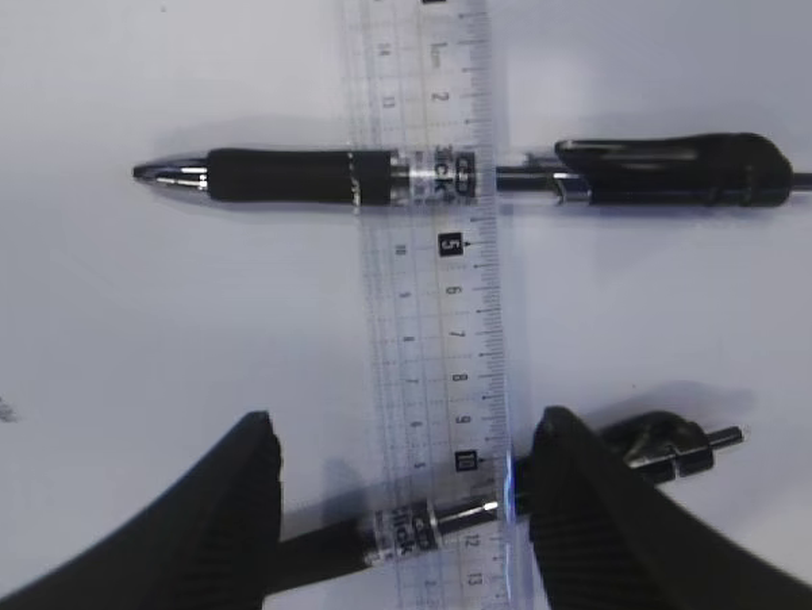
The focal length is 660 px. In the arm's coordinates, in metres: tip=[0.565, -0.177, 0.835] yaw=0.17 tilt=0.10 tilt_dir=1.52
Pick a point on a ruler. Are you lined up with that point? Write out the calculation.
Ruler: pixel (415, 43)
Where the gripper would land: (396, 365)
Offset right in the picture ≈ 0.004 m
Offset up in the picture ≈ 0.066 m
Picture right, in the arm's axes = (cos(yaw), sin(yaw)) = (cos(0.17), sin(0.17)) = (0.986, 0.169)
Picture up, in the arm's axes = (-sin(yaw), cos(yaw)) = (-0.169, 0.986)
Move = offset right * picture right + offset up * picture up = 0.004 * (0.986, 0.169) + 0.066 * (-0.169, 0.986) = (-0.007, 0.066) m
New position = tip + move = (0.565, -0.177) + (-0.007, 0.066) = (0.558, -0.111) m
Length of the move = sqrt((-0.007)^2 + 0.066^2) = 0.066 m
Lined up (within 0.02 m)? 0.066 >= 0.02, so no
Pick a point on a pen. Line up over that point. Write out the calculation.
Pen: pixel (722, 169)
Where the gripper would land: (396, 365)
Offset right in the picture ≈ 0.069 m
Offset up in the picture ≈ 0.041 m
Picture right, in the arm's axes = (cos(yaw), sin(yaw)) = (cos(0.17), sin(0.17)) = (0.986, 0.169)
Picture up, in the arm's axes = (-sin(yaw), cos(yaw)) = (-0.169, 0.986)
Move = offset right * picture right + offset up * picture up = 0.069 * (0.986, 0.169) + 0.041 * (-0.169, 0.986) = (0.061, 0.052) m
New position = tip + move = (0.565, -0.177) + (0.061, 0.052) = (0.626, -0.125) m
Length of the move = sqrt(0.061^2 + 0.052^2) = 0.080 m
Already lined up (within 0.02 m)? 0.080 >= 0.02, so no
